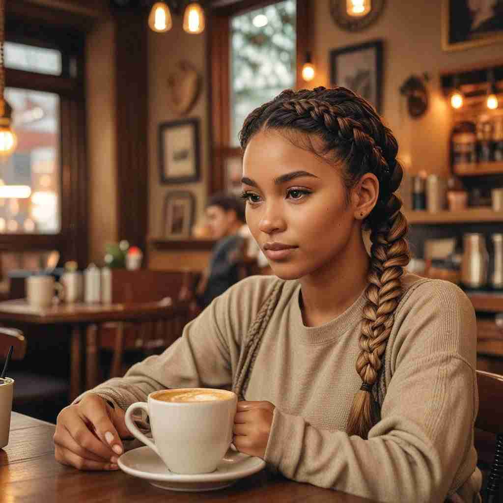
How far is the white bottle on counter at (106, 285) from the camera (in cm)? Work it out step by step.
Endpoints: (106, 266), (106, 304)
True span ≈ 21.9 cm
Span in pixels = 304 - 266 = 38 px
Focal length ≈ 710 px
Distance from the camera = focal length · true span / span in pixels = 710 · 21.9 / 38 = 409.2 cm
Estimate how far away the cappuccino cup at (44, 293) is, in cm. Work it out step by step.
Endpoints: (42, 274), (42, 307)
True span ≈ 18.1 cm
Span in pixels = 307 - 274 = 33 px
Distance from the camera = focal length · true span / span in pixels = 710 · 18.1 / 33 = 389.4 cm
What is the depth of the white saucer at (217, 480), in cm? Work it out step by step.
Endpoints: (117, 460), (259, 471)
True span ≈ 17.6 cm
Span in pixels = √((259 - 117)² + (471 - 460)²) = 142 px
Distance from the camera = focal length · true span / span in pixels = 710 · 17.6 / 142 = 88.0 cm
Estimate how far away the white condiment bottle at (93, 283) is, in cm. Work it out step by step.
Endpoints: (92, 263), (92, 304)
True span ≈ 23.2 cm
Span in pixels = 304 - 263 = 41 px
Distance from the camera = focal length · true span / span in pixels = 710 · 23.2 / 41 = 401.8 cm
